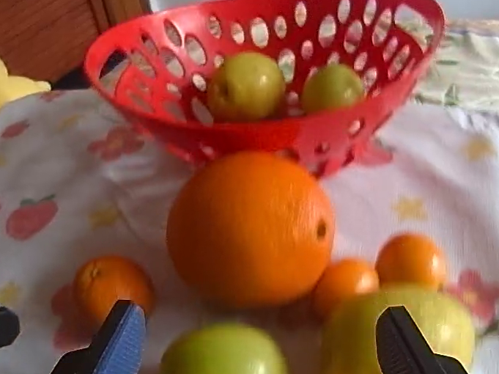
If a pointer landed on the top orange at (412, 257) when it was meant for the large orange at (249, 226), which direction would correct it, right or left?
Left.

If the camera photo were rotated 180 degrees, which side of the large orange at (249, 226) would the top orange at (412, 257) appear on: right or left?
Left.

